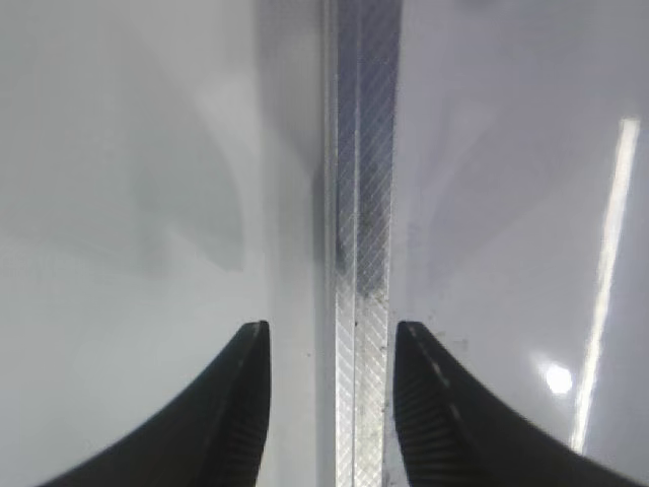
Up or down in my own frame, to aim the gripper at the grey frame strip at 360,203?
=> up
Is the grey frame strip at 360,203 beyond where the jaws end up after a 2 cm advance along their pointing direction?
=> yes
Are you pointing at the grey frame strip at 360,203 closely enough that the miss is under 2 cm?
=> no
